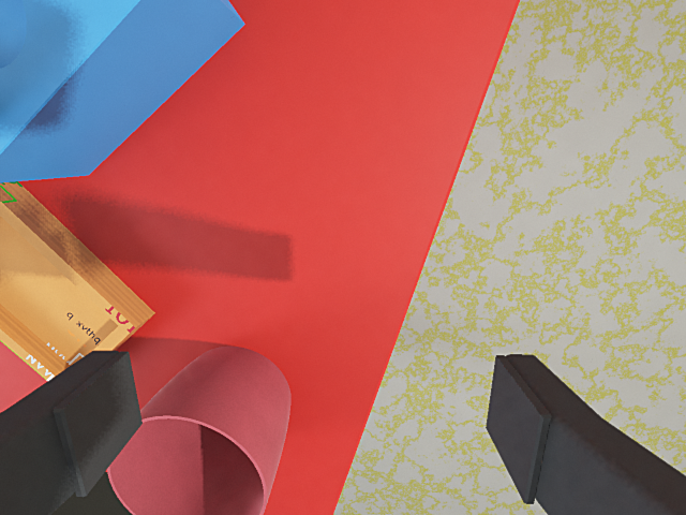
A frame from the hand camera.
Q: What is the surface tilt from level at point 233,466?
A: ~85°
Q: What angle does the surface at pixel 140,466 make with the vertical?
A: ~1°
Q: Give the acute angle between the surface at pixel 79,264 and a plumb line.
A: ~0°
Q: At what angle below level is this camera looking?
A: ~72°
